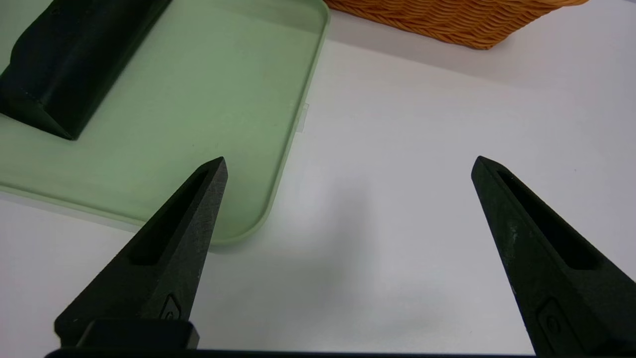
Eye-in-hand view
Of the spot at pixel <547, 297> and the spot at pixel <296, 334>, the spot at pixel <547, 297> is higher.
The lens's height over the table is 22.6 centimeters.
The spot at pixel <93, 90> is 2.0 centimeters above the table.
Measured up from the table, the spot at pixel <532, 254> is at 15.3 centimeters.
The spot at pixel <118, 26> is 3.3 centimeters above the table.
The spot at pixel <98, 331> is 16.0 centimeters above the table.
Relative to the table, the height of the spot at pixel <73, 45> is 4.0 centimeters.
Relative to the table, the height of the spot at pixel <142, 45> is 0.0 centimeters.
